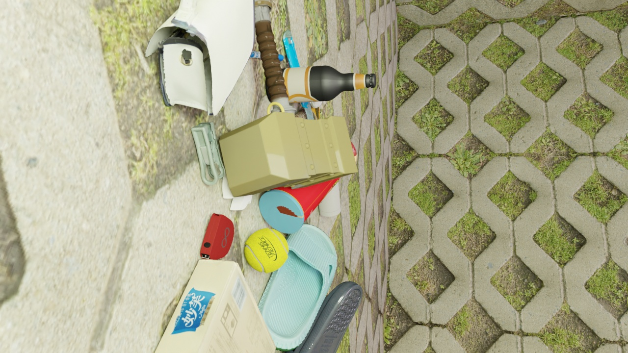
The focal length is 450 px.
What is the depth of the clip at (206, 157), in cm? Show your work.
Edge pixels: (201, 123), (214, 184)
Actual size parallel to the image plane ≈ 7.6 cm
Apparent size = √((214 − 201)² + (184 − 123)²) = 62 px
Depth = focal length × actual size ÷ apparent size = 450 × 7.6 ÷ 62 = 55.2 cm
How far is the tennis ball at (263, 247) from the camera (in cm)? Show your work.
Edge pixels: (266, 227), (266, 273)
Actual size parallel to the image plane ≈ 6.8 cm
Apparent size = 273 − 227 = 46 px
Depth = focal length × actual size ÷ apparent size = 450 × 6.8 ÷ 46 = 66.5 cm
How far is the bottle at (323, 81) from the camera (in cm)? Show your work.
Edge pixels: (283, 84), (376, 80)
Actual size parallel to the image plane ≈ 15.6 cm
Apparent size = √((376 − 283)² + (84 − 80)²) = 93 px
Depth = focal length × actual size ÷ apparent size = 450 × 15.6 ÷ 93 = 75.5 cm
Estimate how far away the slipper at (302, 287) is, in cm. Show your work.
Edge pixels: (326, 234), (276, 347)
Actual size parallel to the image plane ≈ 21.5 cm
Apparent size = √((326 − 276)² + (347 − 234)²) = 124 px
Depth = focal length × actual size ÷ apparent size = 450 × 21.5 ÷ 124 = 78.0 cm
